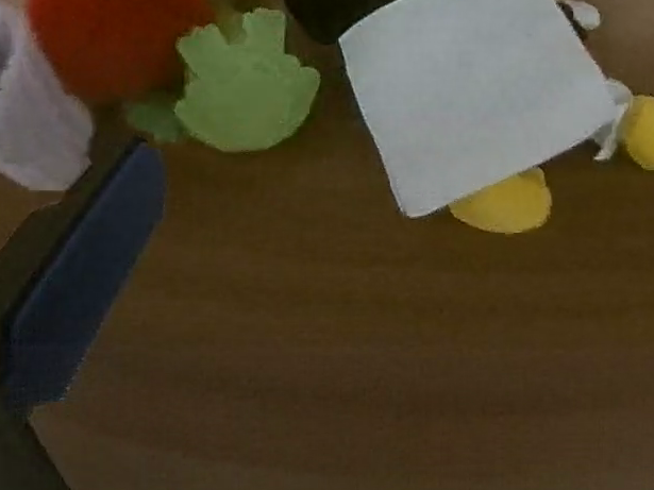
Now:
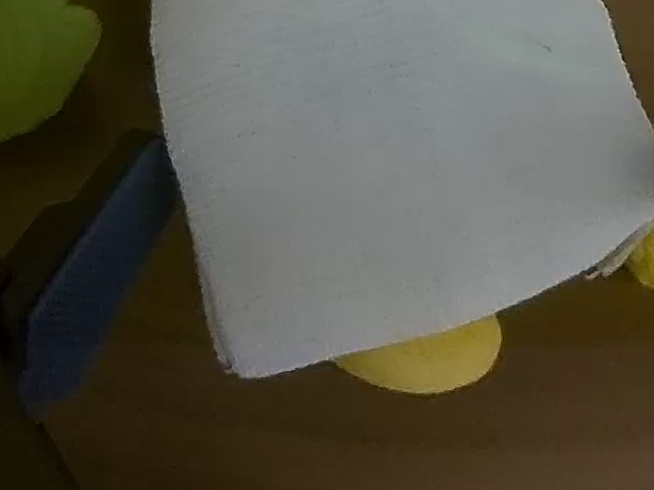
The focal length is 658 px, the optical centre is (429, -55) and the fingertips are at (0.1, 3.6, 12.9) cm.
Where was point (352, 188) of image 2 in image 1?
[452, 118]
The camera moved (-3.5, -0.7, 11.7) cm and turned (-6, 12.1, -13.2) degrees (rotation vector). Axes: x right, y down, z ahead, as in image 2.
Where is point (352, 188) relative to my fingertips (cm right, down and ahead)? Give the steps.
Match in image 1: (452, 118)
Lens distortion: large, but it mostly cancels out here
Without the rotation = (452, 118) rotated by (6, -12.1, 13.2) degrees = (281, 34)
Parallax in y = 34 - 188 = -154 px
Pixels from centre = 34 - (-55) = 89 px
Depth = (focal length × move down - pixels from centre × move ahead) / parallax = (658 × (-0.7) - 89 × 11.7) / (-154) = (-460.6 - 1041.3) / (-154) = -1501.9 / (-154) = 9.8 cm
Right of the camera ≈ -1.2 cm
Down from the camera ≈ 3.8 cm
Offset = (right, down, depth) - fingertips = (-1.2, 3.8, 9.8) - (0.1, 3.6, 12.9) = (-1.3, 0.2, -3.1) cm
Between the fingers? maybe
